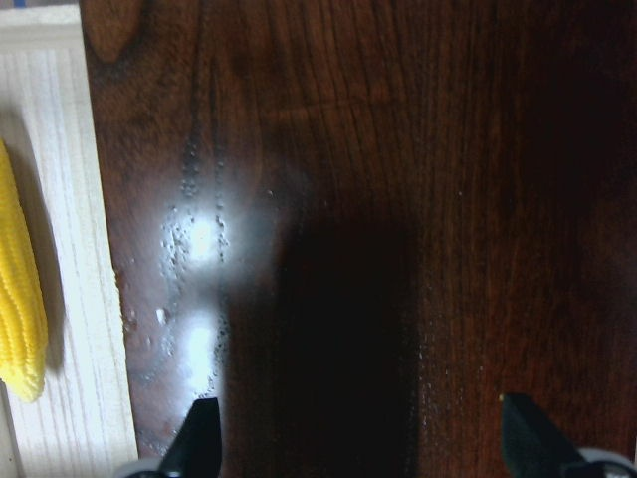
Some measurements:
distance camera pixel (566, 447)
11.2 centimeters.
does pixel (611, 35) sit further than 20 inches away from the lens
No.
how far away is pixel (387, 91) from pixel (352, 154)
3.2 centimeters.
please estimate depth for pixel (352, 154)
21.2 centimeters.
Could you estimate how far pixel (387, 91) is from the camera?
20.7 centimeters.
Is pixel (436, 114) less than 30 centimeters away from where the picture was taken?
Yes.
